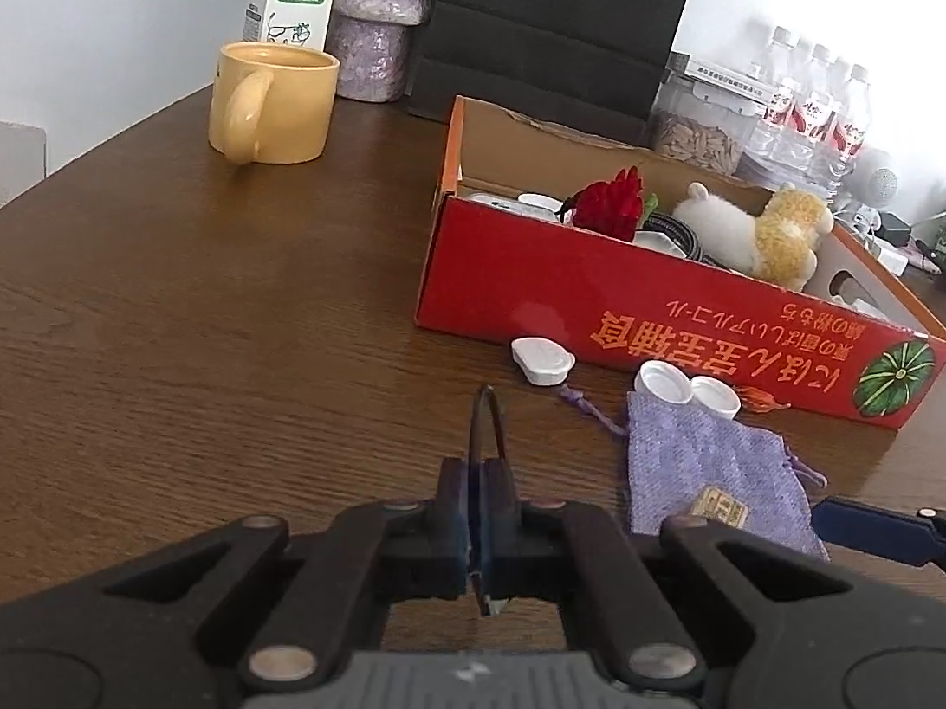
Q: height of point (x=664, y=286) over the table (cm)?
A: 5.6
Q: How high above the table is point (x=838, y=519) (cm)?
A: 4.4
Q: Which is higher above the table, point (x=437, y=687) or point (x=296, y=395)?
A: point (x=437, y=687)
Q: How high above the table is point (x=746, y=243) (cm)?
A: 3.9
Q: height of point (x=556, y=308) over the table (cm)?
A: 3.1
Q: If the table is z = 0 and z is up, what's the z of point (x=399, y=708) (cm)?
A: 11.5
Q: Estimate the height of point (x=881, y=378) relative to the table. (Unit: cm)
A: 3.6
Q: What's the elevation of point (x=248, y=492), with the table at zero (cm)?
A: 0.0
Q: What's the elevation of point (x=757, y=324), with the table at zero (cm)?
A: 4.9
